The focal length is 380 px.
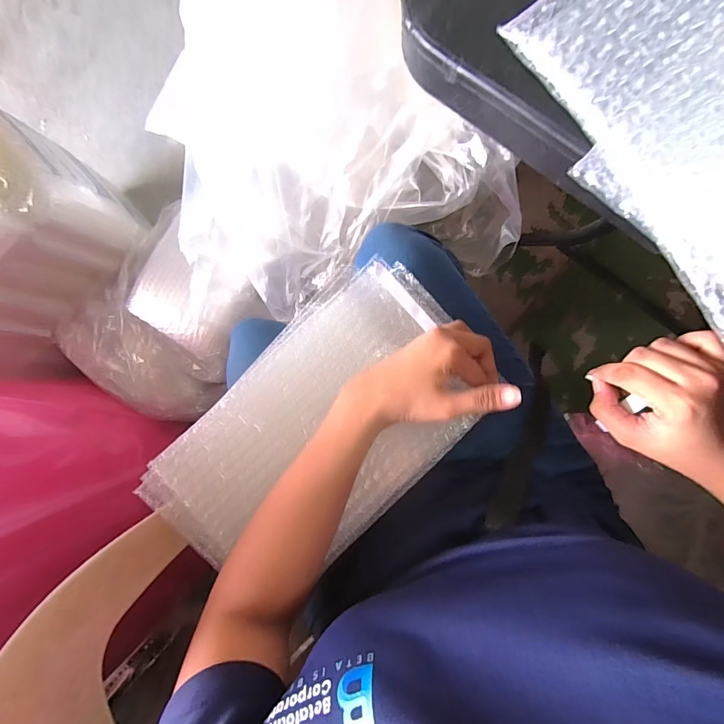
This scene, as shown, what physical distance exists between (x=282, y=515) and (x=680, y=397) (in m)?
0.301

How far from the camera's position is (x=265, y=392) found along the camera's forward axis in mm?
378

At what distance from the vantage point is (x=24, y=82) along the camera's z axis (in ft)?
3.602

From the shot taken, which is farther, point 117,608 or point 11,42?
point 11,42

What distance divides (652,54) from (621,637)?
9.92 inches

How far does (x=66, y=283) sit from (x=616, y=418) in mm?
983

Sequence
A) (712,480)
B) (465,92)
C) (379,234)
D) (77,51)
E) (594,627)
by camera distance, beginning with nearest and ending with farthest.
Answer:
(594,627)
(465,92)
(712,480)
(379,234)
(77,51)

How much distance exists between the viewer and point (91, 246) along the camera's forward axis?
0.755 metres

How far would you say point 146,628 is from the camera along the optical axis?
33.5 centimetres

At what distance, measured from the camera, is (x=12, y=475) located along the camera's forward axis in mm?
502

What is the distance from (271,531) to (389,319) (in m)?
0.220

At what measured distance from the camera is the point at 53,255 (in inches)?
28.34

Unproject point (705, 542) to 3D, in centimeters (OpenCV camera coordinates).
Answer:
(41.4, 21.7, 46.4)

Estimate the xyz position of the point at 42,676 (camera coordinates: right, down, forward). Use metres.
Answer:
(-0.221, 0.217, 0.265)

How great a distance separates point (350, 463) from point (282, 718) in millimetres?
159

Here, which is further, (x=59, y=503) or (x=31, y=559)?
(x=59, y=503)

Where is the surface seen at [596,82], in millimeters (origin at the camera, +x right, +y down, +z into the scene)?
(106, -126, 174)

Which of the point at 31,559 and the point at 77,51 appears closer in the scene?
the point at 31,559

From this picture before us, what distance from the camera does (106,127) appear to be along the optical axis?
106.4 centimetres

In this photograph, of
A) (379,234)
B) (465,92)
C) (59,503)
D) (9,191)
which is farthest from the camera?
(9,191)

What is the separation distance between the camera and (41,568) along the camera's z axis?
48.1cm

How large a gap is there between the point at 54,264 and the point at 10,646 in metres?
0.711

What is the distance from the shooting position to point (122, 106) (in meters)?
1.049
